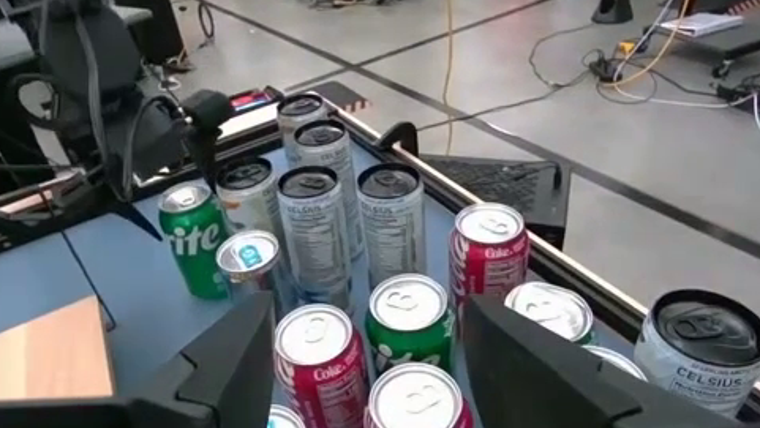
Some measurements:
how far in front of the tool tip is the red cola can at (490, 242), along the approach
about 27.6 centimeters
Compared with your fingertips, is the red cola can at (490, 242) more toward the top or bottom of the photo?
top
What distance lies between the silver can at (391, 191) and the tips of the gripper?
about 31.8 centimeters
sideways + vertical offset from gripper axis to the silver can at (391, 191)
right 3.2 centimeters / down 6.4 centimeters
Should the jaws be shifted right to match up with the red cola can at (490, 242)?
yes
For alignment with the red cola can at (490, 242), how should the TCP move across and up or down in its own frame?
right 10.9 centimeters / down 9.6 centimeters
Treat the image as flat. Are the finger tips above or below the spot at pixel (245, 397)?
above
